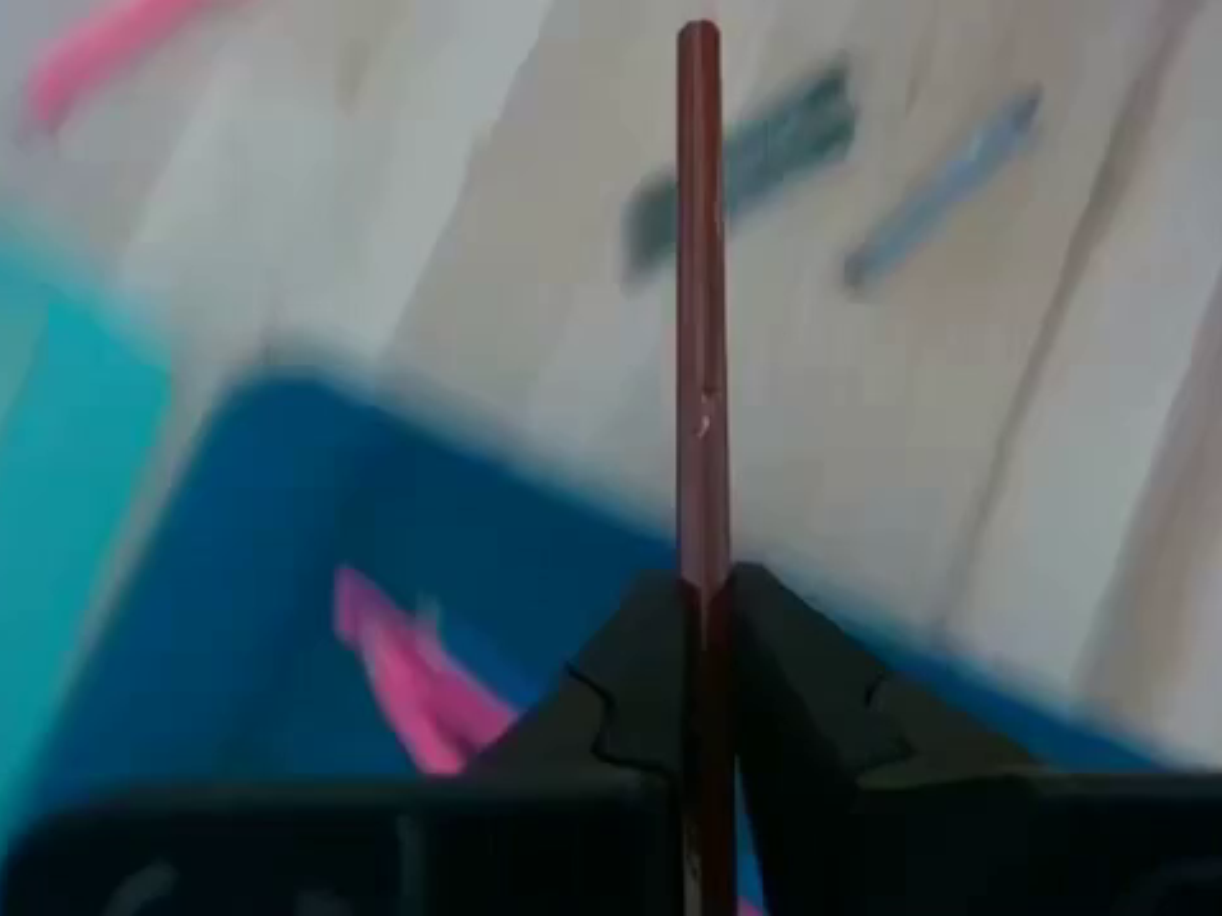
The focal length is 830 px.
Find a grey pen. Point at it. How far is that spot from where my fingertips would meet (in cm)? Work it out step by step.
Where the fingertips would meet: pixel (702, 608), depth ≈ 11.0 cm
Grey pen: pixel (973, 164), depth ≈ 26.4 cm
Forward = object depth - fingertip depth = 26.4 - 11.0 = 15.4 cm
Right of the fingertips ≈ 10.2 cm
Down from the fingertips ≈ -11.6 cm
Distance = √(forward² + right² + down²) = √(15.4² + 10.2² + (-11.6)²) = 21.8 cm
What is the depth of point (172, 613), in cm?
24.6
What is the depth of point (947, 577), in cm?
25.1
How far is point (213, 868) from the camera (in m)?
0.036
